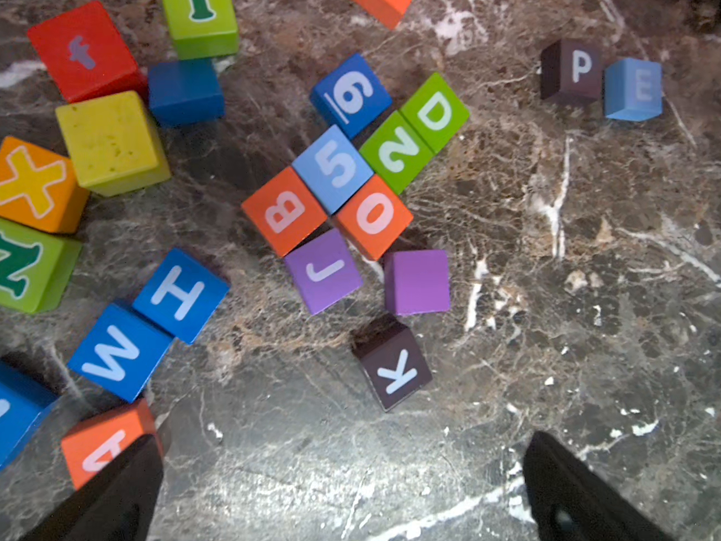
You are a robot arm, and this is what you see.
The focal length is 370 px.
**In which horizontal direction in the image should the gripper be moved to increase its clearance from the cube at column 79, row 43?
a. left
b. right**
b

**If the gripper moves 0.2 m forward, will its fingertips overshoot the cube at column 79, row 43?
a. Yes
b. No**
a

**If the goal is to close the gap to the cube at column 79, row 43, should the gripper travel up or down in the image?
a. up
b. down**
a

